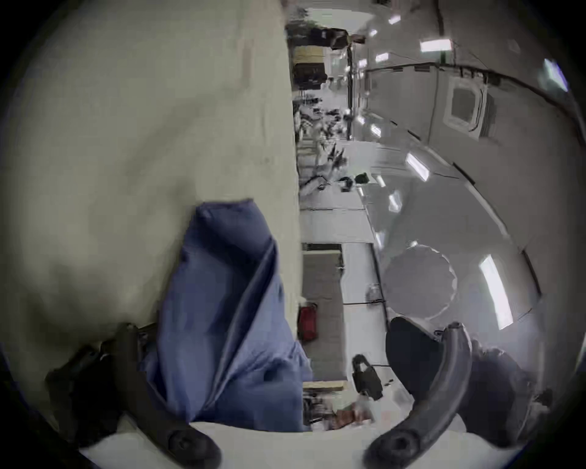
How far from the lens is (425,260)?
164.7 centimetres

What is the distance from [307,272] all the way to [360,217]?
8.715ft

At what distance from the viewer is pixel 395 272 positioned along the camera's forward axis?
1674 mm

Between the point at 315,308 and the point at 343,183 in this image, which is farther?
the point at 343,183

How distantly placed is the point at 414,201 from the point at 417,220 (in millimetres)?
816

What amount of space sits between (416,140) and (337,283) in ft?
23.05

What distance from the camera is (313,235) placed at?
3306 millimetres

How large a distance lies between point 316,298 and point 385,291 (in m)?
0.86

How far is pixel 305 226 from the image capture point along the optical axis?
11.432ft

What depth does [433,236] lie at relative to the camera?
15.138 ft

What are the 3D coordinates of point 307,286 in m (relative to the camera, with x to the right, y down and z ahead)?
(0.115, 0.427, 1.407)

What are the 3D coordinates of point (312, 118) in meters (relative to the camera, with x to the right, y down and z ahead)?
(0.409, -2.494, 3.140)

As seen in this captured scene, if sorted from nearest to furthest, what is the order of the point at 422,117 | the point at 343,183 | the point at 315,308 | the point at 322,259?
1. the point at 315,308
2. the point at 322,259
3. the point at 343,183
4. the point at 422,117

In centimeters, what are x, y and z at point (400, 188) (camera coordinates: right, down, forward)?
(485.5, -210.1, 673.1)

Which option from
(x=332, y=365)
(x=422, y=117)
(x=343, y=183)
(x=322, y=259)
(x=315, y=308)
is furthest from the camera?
(x=422, y=117)

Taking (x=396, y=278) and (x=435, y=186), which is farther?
(x=435, y=186)

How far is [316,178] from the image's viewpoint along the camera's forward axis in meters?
2.70

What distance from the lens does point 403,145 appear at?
5.58m

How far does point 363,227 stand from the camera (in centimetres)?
343.6

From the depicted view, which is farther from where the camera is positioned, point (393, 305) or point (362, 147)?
point (362, 147)

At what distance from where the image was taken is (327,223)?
3529mm

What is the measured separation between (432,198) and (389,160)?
2070mm

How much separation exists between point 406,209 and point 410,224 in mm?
695
